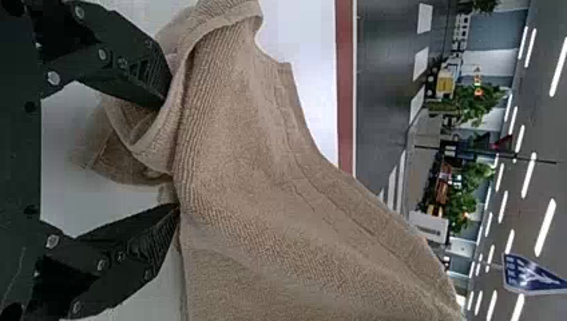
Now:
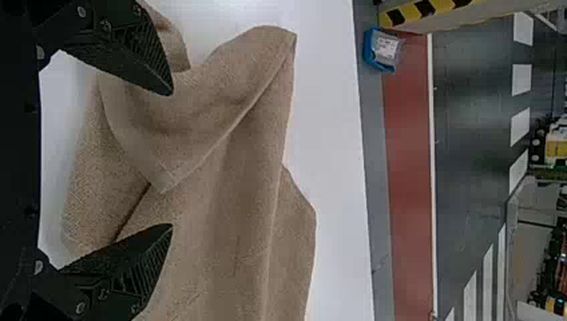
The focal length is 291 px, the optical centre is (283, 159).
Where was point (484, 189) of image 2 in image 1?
[392, 118]
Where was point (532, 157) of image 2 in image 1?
[427, 92]
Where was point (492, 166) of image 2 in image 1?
[398, 102]
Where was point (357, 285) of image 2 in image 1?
[327, 153]
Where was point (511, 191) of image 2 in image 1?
[411, 122]
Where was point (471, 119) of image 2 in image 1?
[385, 53]
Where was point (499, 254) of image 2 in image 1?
[400, 173]
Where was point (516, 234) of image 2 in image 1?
[413, 157]
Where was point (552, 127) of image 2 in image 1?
[443, 66]
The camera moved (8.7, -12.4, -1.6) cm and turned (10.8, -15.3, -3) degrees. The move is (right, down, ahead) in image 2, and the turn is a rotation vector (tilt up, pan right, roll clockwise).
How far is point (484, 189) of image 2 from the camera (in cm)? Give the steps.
Match in image 1: (392, 118)
Lens distortion: small
Without the rotation = (392, 118) rotated by (-10.8, 15.3, 3) degrees = (493, 180)
Disparity in x = 493 - 484 = 9 px, too small to triangulate
Depth ~ 422.0 cm
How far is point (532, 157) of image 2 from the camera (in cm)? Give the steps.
Match in image 1: (427, 92)
Lens distortion: small
Without the rotation = (427, 92) rotated by (-10.8, 15.3, 3) degrees = (539, 152)
Disparity in x = 539 - 532 = 7 px, too small to triangulate
Depth ~ 704.6 cm
